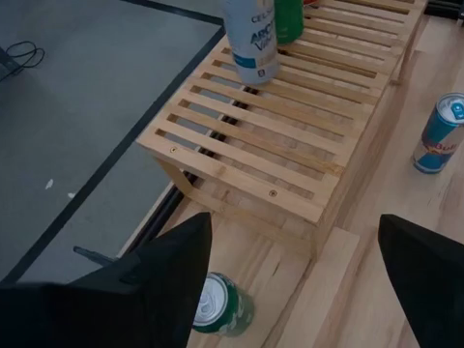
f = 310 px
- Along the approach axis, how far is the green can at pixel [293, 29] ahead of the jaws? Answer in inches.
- It's 14.6 in.
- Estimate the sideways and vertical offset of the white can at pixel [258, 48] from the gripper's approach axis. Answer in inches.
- Shift 1.1 in left and 2.8 in up.
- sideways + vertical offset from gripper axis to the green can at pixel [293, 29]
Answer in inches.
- The gripper should go 0.6 in right and 3.9 in up.
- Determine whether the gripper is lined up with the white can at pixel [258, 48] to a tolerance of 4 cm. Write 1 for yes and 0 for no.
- 0
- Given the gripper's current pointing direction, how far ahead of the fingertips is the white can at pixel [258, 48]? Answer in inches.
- Something like 10.9 in.
